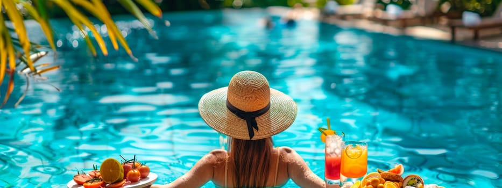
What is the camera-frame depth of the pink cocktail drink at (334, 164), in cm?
296.7
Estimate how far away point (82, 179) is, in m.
2.695
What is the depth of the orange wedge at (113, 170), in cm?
262.9
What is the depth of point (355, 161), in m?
2.861
